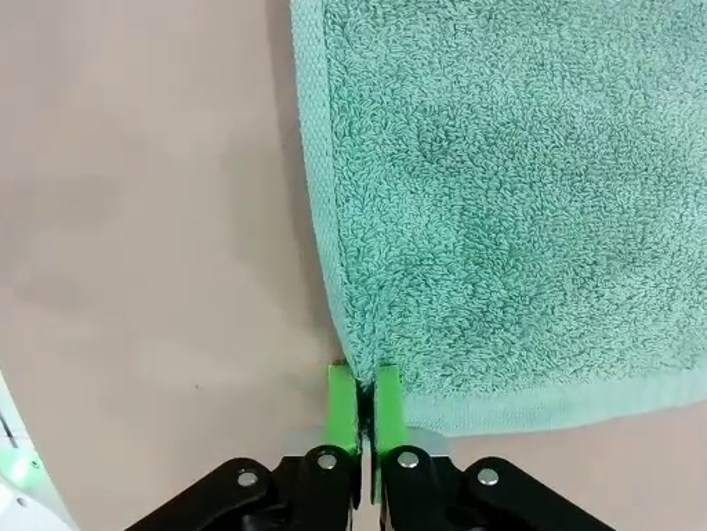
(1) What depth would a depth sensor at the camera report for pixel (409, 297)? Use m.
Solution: 0.141 m
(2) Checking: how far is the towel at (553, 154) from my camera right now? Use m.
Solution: 0.130 m
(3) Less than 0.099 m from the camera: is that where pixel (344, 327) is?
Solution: No
